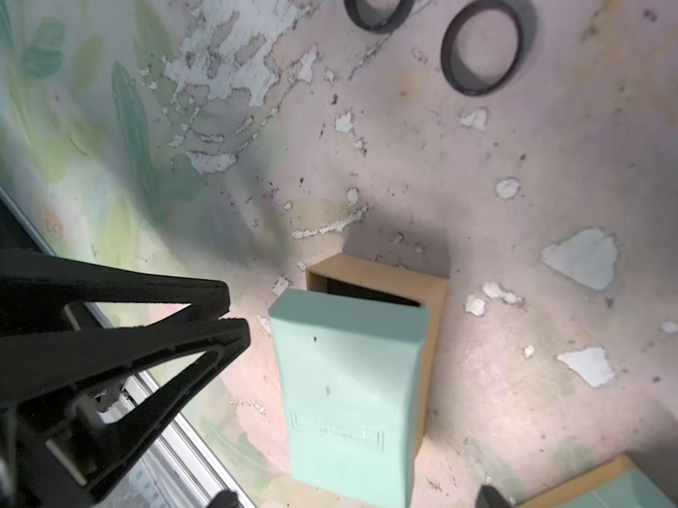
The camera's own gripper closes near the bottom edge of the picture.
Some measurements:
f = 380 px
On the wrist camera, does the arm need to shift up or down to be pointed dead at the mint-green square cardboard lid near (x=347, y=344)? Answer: Up.
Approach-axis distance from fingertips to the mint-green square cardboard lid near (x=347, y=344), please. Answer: 3.6 centimeters.
